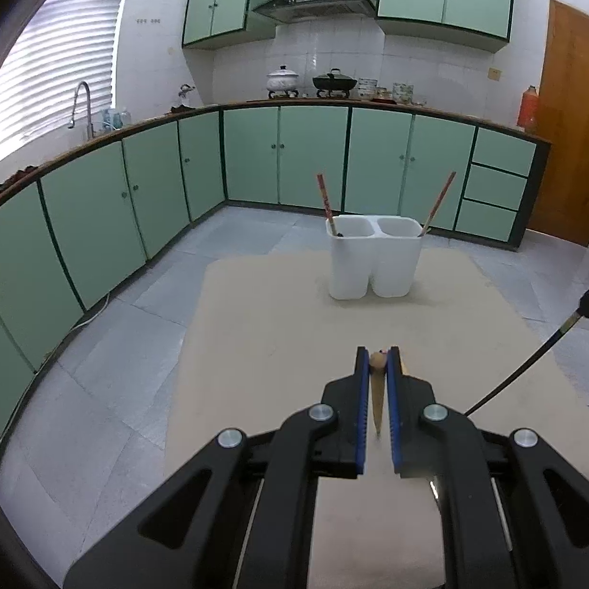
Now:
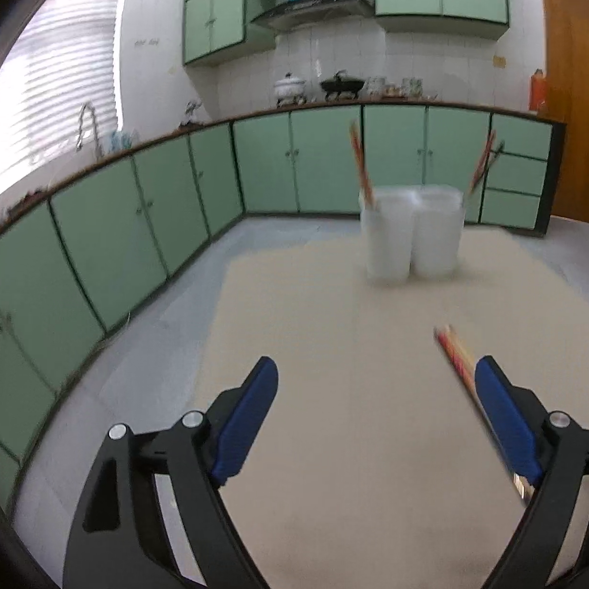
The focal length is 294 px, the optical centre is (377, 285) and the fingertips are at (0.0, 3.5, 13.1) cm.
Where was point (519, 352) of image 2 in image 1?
[456, 376]
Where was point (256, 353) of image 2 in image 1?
[225, 358]
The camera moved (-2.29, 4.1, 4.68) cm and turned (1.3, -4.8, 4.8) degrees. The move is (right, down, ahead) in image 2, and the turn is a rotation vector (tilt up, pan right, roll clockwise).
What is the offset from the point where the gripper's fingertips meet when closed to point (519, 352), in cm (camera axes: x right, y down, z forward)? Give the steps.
In image 1: (456, 376)
Lens distortion: too large to triangulate
Depth by eye: about 31.9 cm
Right of the camera: about 17.2 cm
Down from the camera: about 8.1 cm
Offset = (right, down, depth) - fingertips = (17.2, 8.1, 31.9) - (0.0, 3.5, 13.1) = (17.2, 4.6, 18.8) cm
Would the fingertips close on that exact spot? no
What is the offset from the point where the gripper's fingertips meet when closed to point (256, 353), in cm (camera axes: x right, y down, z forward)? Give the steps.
In image 1: (225, 358)
Lens distortion: too large to triangulate
Depth by eye: about 32.6 cm
Right of the camera: about -14.5 cm
Down from the camera: about 8.1 cm
Offset = (right, down, depth) - fingertips = (-14.5, 8.1, 32.6) - (0.0, 3.5, 13.1) = (-14.5, 4.6, 19.5) cm
Would the fingertips close on that exact spot? no
